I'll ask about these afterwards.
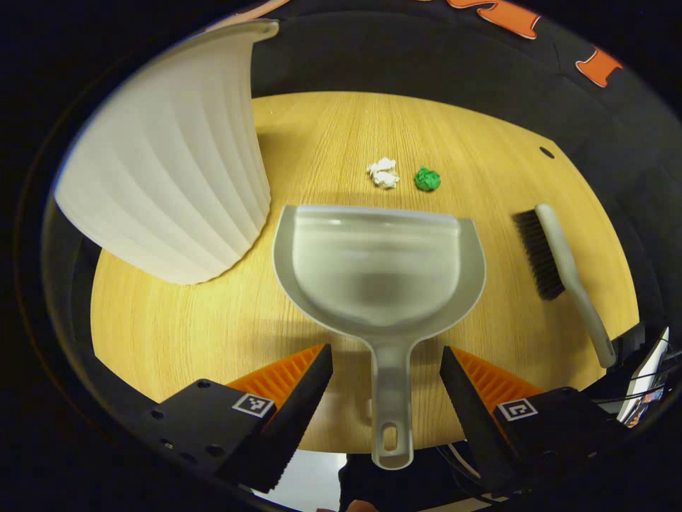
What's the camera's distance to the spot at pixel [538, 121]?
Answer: 36.3 centimetres.
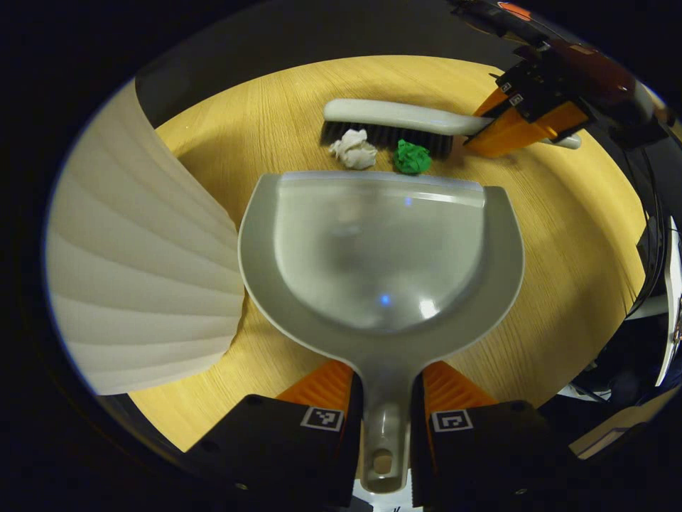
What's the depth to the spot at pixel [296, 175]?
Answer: 16.8 centimetres.
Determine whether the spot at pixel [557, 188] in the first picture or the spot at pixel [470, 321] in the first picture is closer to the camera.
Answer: The spot at pixel [470, 321] in the first picture.
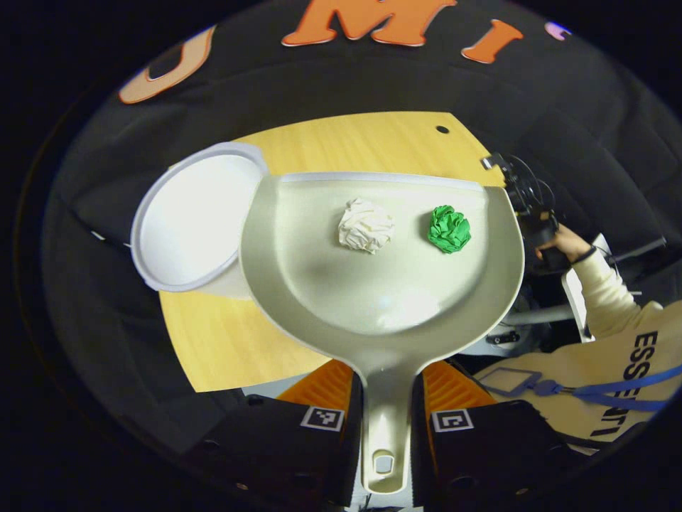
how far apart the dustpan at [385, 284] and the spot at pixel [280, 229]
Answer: 9.1 centimetres.
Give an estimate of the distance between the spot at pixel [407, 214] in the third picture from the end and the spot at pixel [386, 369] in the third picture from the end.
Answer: 17.2 centimetres.
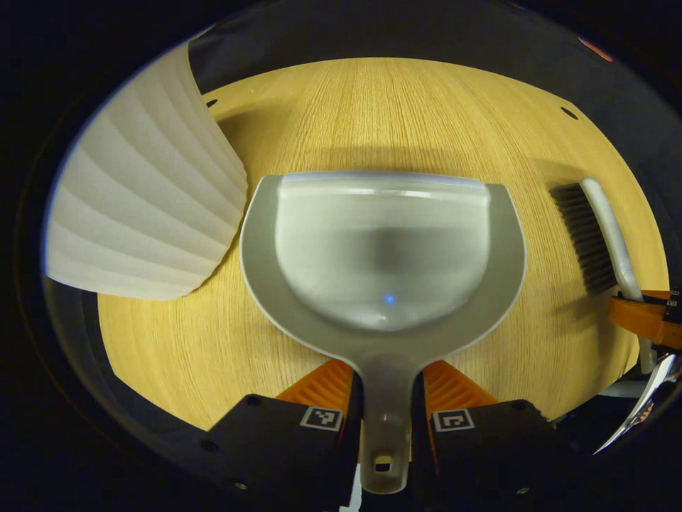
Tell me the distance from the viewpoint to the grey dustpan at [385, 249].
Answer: 15.4 centimetres.
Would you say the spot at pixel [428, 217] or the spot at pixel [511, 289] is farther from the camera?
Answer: The spot at pixel [428, 217].
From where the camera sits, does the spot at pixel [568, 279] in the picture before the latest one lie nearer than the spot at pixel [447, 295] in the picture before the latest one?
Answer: No.
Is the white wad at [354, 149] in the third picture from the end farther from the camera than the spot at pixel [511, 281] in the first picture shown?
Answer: No.
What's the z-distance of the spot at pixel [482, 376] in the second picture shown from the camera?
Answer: 14.0 centimetres.
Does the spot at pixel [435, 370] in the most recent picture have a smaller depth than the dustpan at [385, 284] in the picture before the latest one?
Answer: Yes.
